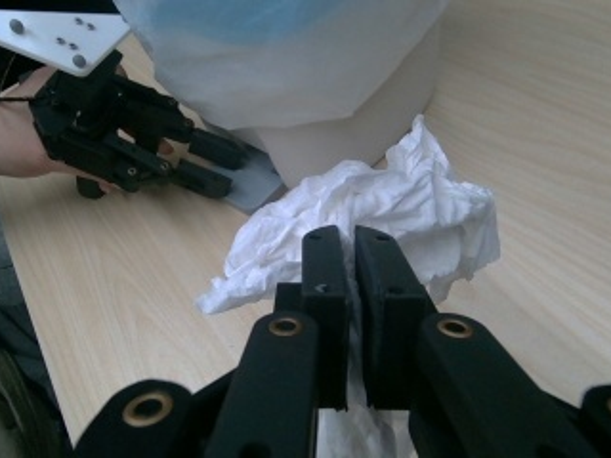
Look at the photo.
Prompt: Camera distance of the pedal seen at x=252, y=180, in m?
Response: 0.327m

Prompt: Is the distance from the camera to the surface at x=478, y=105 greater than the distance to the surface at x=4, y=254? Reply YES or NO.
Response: NO

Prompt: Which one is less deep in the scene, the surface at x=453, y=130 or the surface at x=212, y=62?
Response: the surface at x=212, y=62

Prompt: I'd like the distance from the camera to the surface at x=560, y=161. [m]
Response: 0.282m

